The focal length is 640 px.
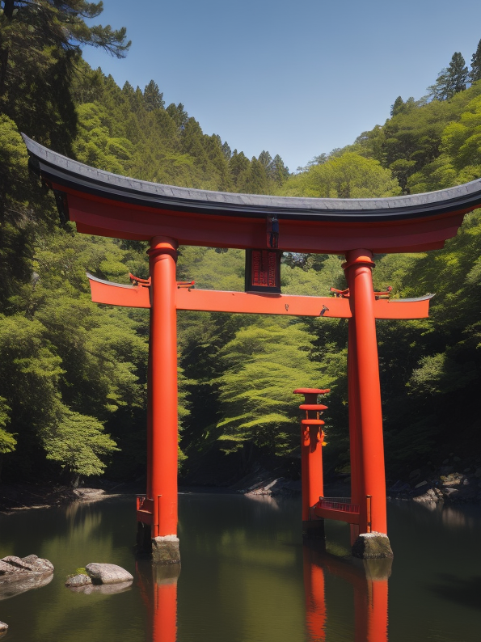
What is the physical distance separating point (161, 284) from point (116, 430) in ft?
83.6

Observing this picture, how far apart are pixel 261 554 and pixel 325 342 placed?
2290cm

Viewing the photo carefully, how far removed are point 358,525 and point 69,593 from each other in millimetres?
5558

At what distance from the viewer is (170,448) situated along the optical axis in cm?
1165

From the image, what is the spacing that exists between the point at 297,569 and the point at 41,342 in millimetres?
10811

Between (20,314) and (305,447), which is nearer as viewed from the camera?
(305,447)

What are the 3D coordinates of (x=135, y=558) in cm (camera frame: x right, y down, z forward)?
(-208, 470, 1254)

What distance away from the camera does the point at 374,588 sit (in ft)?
32.9

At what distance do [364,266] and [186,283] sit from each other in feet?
12.3

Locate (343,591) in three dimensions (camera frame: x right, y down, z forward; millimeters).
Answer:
(1587, 4180, 9763)

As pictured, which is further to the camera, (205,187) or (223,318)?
(205,187)

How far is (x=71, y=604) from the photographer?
8.93 m

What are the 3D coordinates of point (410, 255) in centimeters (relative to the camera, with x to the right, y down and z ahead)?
(944, -362, 3536)

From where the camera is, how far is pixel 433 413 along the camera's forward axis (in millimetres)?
28936

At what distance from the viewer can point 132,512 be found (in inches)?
909

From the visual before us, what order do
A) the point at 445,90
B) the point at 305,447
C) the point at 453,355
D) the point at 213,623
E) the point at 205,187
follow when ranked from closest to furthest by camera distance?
the point at 213,623
the point at 305,447
the point at 453,355
the point at 205,187
the point at 445,90

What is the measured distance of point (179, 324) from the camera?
142 feet

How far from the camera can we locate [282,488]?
1276 inches

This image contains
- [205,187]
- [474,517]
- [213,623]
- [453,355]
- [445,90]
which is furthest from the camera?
[445,90]

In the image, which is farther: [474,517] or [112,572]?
[474,517]

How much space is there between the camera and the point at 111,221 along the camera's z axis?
1216 centimetres

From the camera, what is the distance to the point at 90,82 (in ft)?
72.3

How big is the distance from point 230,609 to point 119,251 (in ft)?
82.7
